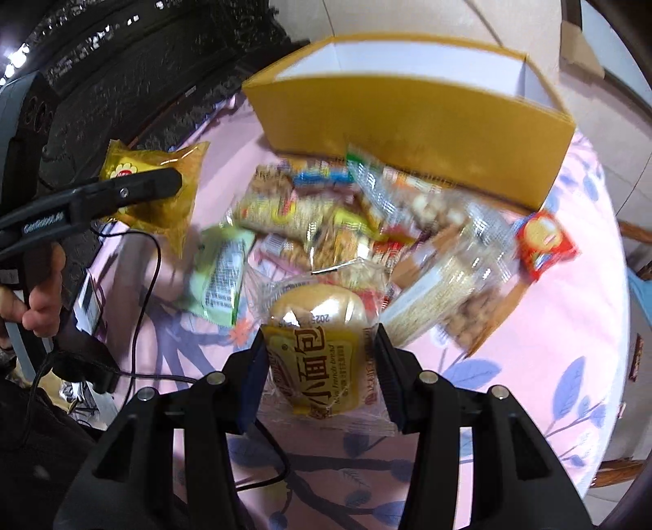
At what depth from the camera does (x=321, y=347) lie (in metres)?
0.099

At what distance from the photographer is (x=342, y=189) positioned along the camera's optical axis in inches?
9.02

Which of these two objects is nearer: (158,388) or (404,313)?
(404,313)

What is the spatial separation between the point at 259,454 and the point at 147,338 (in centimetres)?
18.1

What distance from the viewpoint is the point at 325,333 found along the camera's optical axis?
3.87 inches

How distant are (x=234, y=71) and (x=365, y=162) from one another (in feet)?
1.611

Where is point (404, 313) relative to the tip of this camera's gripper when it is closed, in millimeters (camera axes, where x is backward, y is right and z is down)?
(-15, 47, -9)

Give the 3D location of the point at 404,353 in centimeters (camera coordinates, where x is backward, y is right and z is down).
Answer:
(-8.9, 3.1, 3.3)

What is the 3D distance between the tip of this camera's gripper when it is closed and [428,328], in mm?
66

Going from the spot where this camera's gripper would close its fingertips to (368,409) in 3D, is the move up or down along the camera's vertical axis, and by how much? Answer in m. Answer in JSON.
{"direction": "down", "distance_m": 0.037}

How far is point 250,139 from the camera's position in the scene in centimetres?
37.6

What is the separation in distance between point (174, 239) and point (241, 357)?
98 millimetres

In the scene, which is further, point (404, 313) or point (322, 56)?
point (322, 56)

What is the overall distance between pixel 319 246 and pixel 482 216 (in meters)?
0.123

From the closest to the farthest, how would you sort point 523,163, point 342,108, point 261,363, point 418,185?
point 261,363 < point 523,163 < point 342,108 < point 418,185

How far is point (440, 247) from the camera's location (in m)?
0.166

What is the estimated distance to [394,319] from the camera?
146 mm

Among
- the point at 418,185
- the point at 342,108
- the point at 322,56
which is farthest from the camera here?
the point at 322,56

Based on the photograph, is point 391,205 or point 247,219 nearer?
point 391,205

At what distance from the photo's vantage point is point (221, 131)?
43.6cm

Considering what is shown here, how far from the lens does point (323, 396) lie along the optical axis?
10.0cm

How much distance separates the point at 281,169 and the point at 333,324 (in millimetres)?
199

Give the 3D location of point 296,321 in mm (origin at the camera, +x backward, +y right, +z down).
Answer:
(-100, -11, 22)

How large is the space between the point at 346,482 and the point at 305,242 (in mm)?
186

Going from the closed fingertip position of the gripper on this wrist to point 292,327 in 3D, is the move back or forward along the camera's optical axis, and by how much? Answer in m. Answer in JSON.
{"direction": "back", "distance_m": 0.030}

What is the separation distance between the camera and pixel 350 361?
100mm

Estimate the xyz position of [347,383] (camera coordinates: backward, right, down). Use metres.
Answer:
(-0.101, 0.010, 0.050)
